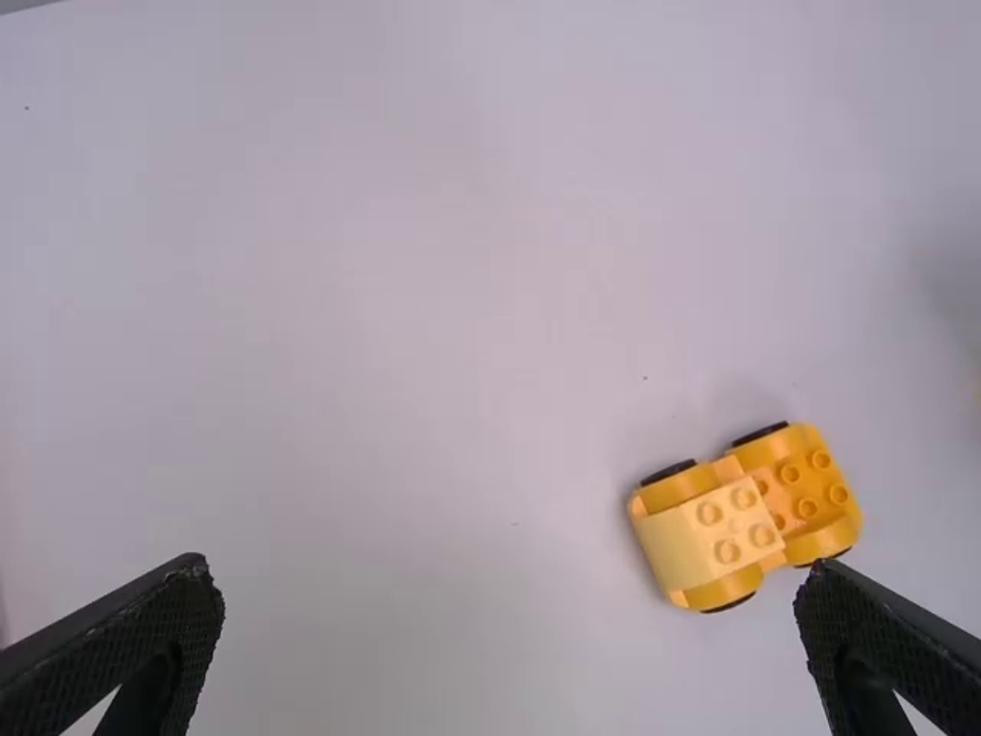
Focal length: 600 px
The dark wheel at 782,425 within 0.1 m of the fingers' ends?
Nope

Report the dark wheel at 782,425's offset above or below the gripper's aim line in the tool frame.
0.070 m down

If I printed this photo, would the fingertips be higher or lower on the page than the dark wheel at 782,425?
Lower

